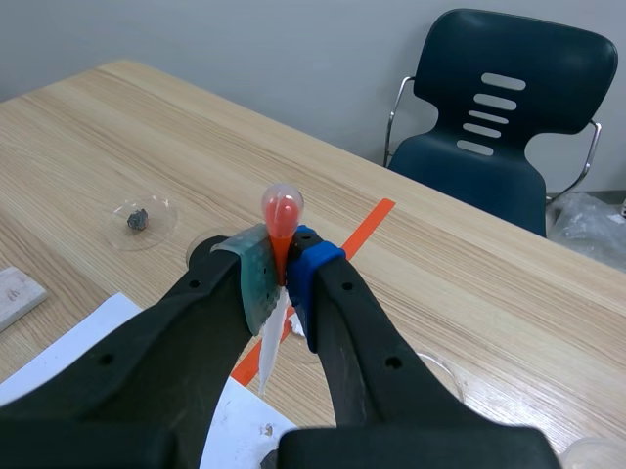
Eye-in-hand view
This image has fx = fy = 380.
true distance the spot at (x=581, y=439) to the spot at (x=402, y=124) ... 1.021 meters
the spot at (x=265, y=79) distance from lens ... 1.111 meters
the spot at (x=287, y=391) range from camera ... 0.365 meters
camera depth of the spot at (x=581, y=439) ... 0.354 meters
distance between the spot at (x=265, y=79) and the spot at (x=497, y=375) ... 0.994 meters
